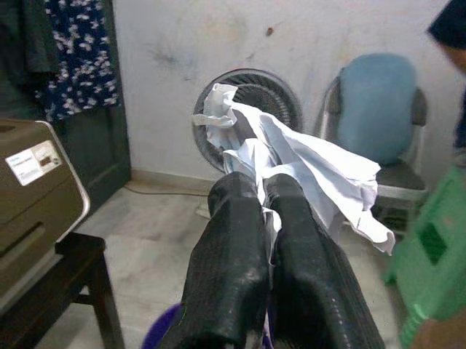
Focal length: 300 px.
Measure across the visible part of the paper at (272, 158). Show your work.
True span ~ 8.9 cm
Endpoints: (193, 115), (370, 211)
Span in the image = sqrt((370 - 193)**2 + (211 - 115)**2) = 201 px
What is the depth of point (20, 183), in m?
0.47
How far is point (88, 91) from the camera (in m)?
1.21
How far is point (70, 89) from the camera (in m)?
1.08
